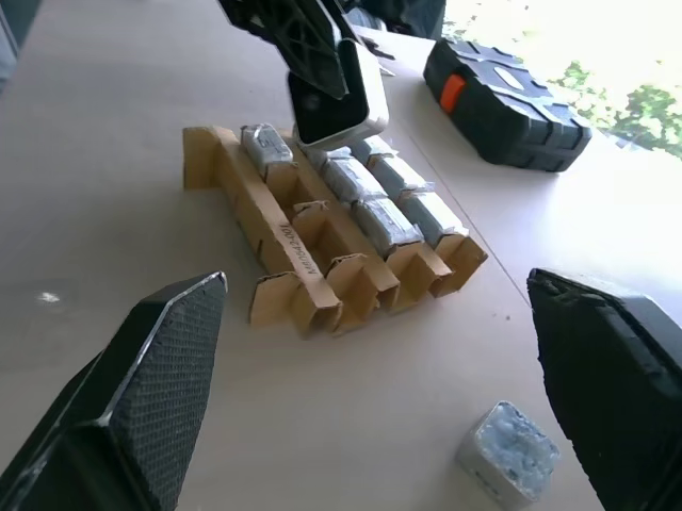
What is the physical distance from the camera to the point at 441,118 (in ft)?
1.736

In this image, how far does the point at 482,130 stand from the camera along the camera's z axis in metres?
0.481

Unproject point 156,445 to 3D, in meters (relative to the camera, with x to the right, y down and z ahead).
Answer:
(-0.028, 0.029, 0.064)

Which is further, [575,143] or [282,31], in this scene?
[575,143]

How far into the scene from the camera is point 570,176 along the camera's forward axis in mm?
509

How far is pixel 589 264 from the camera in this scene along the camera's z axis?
1.255 ft

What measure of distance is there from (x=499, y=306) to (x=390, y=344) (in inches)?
3.97

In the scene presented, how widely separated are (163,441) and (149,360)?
0.046ft

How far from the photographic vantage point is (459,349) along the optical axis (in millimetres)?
270

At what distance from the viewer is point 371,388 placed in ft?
0.769

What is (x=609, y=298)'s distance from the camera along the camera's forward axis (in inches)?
2.82

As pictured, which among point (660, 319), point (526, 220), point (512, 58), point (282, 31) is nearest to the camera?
point (660, 319)

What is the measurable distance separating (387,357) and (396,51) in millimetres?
570

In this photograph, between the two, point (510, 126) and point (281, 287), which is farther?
point (510, 126)

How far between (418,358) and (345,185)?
12.0 centimetres

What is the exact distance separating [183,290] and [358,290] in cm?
17.4

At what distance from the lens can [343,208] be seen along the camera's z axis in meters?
0.275

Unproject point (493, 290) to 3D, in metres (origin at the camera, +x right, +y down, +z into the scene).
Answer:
(0.120, 0.026, 0.319)

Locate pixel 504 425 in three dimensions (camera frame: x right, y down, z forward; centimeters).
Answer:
(8.8, 8.9, 21.7)

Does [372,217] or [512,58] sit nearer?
[372,217]

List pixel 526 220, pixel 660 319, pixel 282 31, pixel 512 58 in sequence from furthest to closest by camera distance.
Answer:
pixel 512 58, pixel 526 220, pixel 282 31, pixel 660 319

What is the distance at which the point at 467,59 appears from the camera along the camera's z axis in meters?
0.536

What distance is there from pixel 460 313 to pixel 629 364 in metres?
0.234
